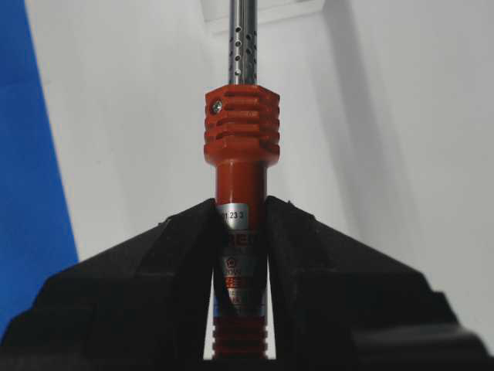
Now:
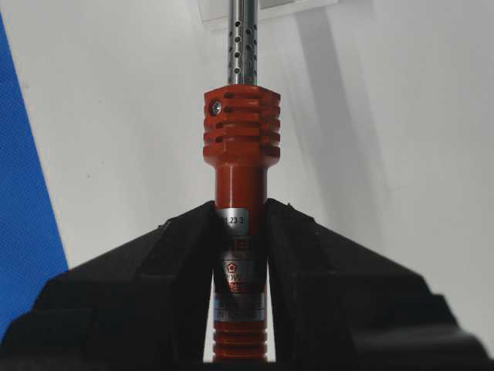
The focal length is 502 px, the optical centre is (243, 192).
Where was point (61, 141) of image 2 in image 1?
[77, 135]
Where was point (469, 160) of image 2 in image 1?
[449, 150]
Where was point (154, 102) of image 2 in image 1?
[164, 100]
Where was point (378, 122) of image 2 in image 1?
[365, 117]
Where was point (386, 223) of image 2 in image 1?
[375, 209]
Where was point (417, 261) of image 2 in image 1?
[405, 244]
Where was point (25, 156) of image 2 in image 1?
[44, 150]
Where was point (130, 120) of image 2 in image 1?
[141, 116]
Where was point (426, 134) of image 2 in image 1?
[409, 127]
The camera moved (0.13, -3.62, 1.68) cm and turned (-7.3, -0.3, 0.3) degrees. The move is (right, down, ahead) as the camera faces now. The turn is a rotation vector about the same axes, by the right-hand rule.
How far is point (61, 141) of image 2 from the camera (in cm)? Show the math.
In image 1: (77, 135)
Lens distortion: small
Corrected for the turn = (77, 135) rotated by (7.3, 0.3, -0.3) degrees = (76, 70)
Shift in y = 70 - 141 = -71 px
Pixels from centre = 70 - 192 = -122 px
Depth = (focal length * move down - pixels from centre * move ahead) / shift = (502 * (-3.62) - (-122) * 1.68) / (-71) = (-1817.24 - (-204.96)) / (-71) = -1612.28 / (-71) = 22.7 cm
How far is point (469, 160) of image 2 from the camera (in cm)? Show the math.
In image 1: (449, 150)
Lens distortion: small
Corrected for the turn = (449, 150) rotated by (7.3, 0.3, -0.3) degrees = (456, 83)
Shift in y = 83 - 160 = -77 px
Pixels from centre = 83 - 192 = -109 px
Depth = (focal length * move down - pixels from centre * move ahead) / shift = (502 * (-3.62) - (-109) * 1.68) / (-77) = (-1817.24 - (-183.12)) / (-77) = -1634.12 / (-77) = 21.2 cm
